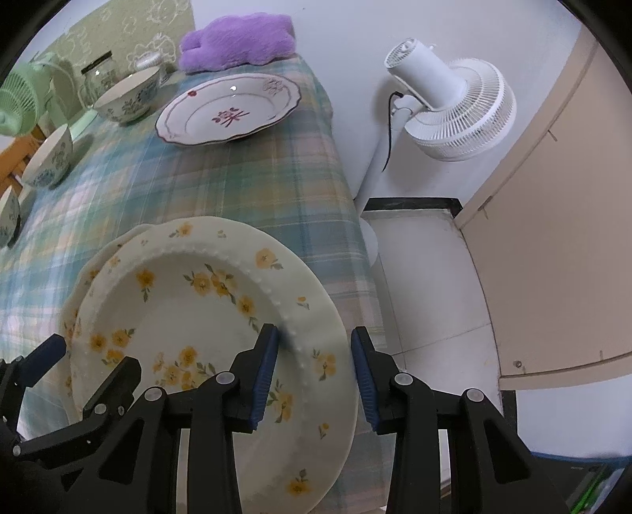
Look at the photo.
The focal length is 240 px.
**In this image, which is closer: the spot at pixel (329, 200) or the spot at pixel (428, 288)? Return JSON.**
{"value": "spot at pixel (329, 200)"}

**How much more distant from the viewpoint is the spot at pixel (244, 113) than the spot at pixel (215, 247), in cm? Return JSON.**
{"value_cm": 11.6}

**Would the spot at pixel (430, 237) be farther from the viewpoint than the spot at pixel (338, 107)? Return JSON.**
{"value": true}

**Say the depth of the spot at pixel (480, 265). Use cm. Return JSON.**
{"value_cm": 95.8}

